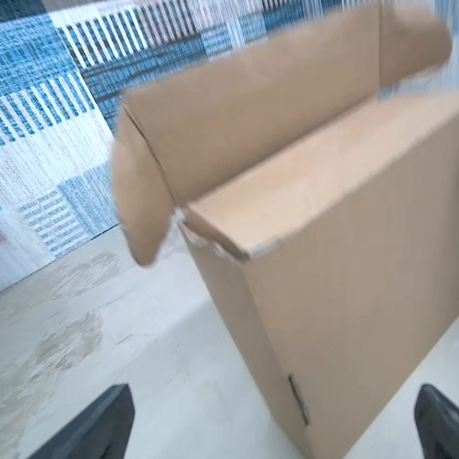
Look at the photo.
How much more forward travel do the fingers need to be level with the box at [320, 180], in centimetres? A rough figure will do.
5 centimetres

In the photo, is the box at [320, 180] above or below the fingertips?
above

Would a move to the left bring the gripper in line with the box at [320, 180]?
no

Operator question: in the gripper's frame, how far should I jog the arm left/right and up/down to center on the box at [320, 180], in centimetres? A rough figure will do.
right: 2 centimetres / up: 5 centimetres

